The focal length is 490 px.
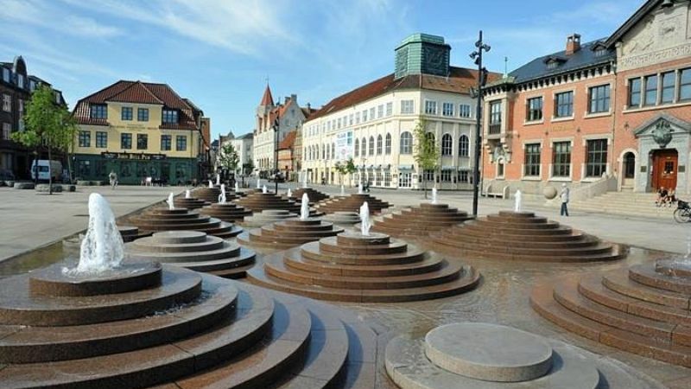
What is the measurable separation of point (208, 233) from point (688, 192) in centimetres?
2950

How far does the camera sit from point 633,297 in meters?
7.56

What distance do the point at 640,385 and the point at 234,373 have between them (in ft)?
13.9

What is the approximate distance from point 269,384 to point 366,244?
5.87 metres

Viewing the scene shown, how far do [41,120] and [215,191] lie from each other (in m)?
22.4

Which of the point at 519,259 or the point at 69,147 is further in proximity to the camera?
the point at 69,147

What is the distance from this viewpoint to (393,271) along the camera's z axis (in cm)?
979

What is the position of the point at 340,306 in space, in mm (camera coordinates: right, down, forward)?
(-83, 1966, 8547)

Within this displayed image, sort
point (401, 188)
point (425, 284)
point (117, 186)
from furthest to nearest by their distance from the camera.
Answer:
point (401, 188) > point (117, 186) > point (425, 284)

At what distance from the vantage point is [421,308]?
8.56 metres

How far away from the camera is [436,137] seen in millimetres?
69062

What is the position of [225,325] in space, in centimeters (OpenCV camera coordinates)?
(-136, 148, 549)

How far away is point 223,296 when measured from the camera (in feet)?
19.9

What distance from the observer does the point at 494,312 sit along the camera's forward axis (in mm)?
8328

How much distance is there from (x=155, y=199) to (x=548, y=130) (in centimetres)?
3251

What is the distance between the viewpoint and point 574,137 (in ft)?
129

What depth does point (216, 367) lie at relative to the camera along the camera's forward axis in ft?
15.6

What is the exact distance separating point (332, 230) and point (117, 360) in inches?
464

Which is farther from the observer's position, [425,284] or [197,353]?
[425,284]

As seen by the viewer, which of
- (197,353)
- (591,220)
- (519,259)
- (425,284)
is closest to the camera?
(197,353)

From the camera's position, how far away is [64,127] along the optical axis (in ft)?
167

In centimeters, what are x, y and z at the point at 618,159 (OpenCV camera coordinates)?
(1987, -255, 3547)
